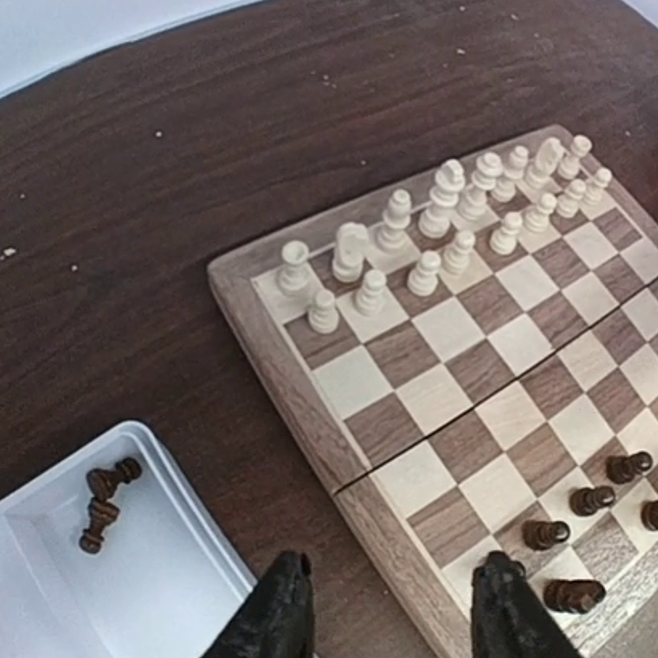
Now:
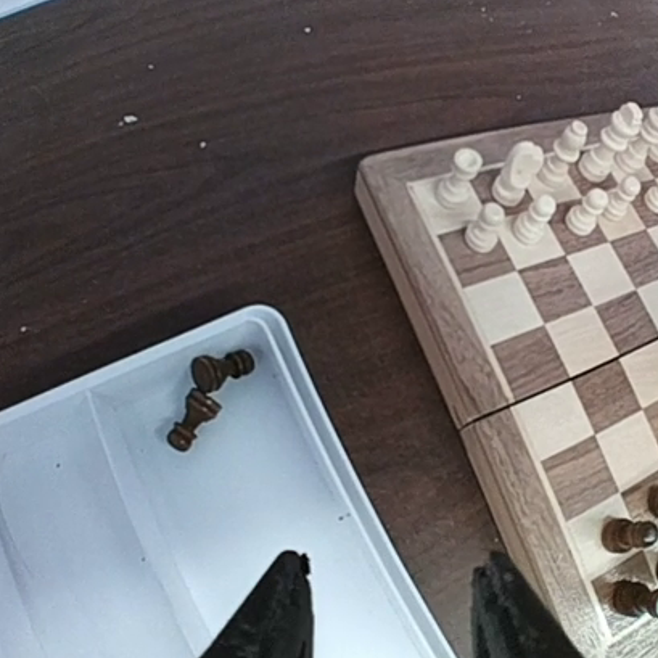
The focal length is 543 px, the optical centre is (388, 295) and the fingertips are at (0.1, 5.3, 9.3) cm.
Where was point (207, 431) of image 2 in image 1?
[112, 533]
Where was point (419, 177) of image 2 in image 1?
[262, 271]
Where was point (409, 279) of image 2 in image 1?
[261, 370]
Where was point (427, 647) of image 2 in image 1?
out of view
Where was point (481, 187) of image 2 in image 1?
[322, 268]
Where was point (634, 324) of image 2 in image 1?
[487, 371]
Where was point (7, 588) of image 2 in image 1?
out of view
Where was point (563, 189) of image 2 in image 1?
[403, 253]
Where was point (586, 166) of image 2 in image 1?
[424, 225]
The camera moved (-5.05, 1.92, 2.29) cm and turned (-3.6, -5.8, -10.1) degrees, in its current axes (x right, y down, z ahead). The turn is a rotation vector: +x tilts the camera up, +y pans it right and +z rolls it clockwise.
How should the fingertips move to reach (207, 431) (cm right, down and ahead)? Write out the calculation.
In image 1: (112, 533)
Lens distortion: too large to triangulate
Depth ≈ 22.8 cm
Right of the camera ≈ -8.1 cm
Down from the camera ≈ 6.1 cm
Offset = (right, down, depth) − fingertips = (-8.1, 6.1, 22.8) − (0.1, 5.3, 9.3) = (-8.2, 0.8, 13.5) cm
Between the fingers? no
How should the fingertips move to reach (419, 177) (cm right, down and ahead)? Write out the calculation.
In image 1: (262, 271)
Lens distortion: small
With the camera's turn undone = (262, 271) rotated by (3.6, 5.8, 10.1) degrees = (327, 221)
Disparity in x = 327 − 419 = -92 px
Pixels from centre = 327 − 388 = -61 px
Depth = (focal length × move right − pixels from centre × move ahead) / disparity = (543 × (-5.05) − (-61) × 2.29) / (-92) = (-2742.15 − (-139.69)) / (-92) = -2602.46 / (-92) = 28.3 cm
Right of the camera = (x − centre x) × depth / focal length = (419 − 388) × 28.3 / 543 = 1.6 cm
Down from the camera = (y − centre y) × depth / focal length = (177 − 295) × 28.3 / 543 = -6.1 cm
Offset = (right, down, depth) − fingertips = (1.6, -6.1, 28.3) − (0.1, 5.3, 9.3) = (1.5, -11.4, 19.0) cm
Between the fingers? no
